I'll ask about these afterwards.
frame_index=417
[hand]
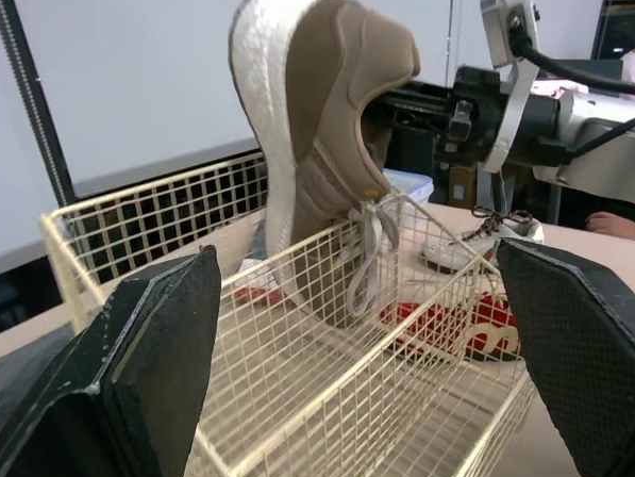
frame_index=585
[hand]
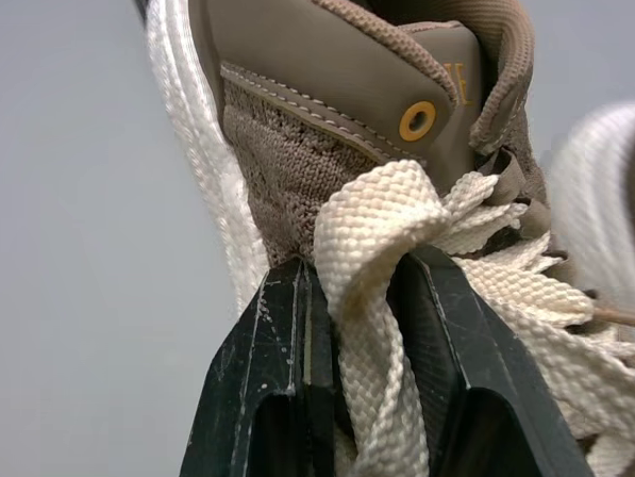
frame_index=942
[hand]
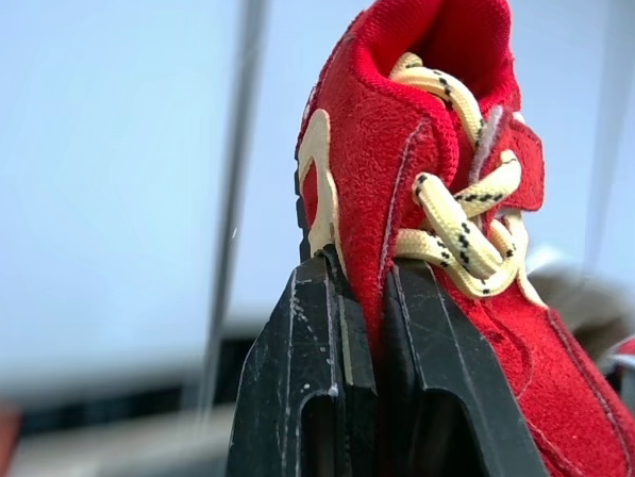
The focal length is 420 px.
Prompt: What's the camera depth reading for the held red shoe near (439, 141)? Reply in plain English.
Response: It's about 0.078 metres away.

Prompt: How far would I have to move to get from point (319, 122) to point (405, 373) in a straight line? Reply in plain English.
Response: The distance is about 0.064 metres.

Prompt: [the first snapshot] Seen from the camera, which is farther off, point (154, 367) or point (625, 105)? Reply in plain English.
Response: Point (625, 105) is the farther one.

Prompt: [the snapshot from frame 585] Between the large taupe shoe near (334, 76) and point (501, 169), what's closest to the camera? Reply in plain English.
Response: That's the large taupe shoe near (334, 76).

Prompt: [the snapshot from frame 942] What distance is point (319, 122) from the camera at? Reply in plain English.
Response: It's roughly 0.102 metres from the lens.

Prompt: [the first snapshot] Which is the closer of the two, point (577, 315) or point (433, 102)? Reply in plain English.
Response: Going with point (577, 315).

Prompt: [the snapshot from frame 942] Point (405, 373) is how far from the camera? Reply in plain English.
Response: Somewhere near 0.062 metres.

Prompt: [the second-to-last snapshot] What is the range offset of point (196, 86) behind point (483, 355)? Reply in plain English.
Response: I'd say 0.048 metres.

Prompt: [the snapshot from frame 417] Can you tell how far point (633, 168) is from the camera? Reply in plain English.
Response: Estimated at 0.235 metres.

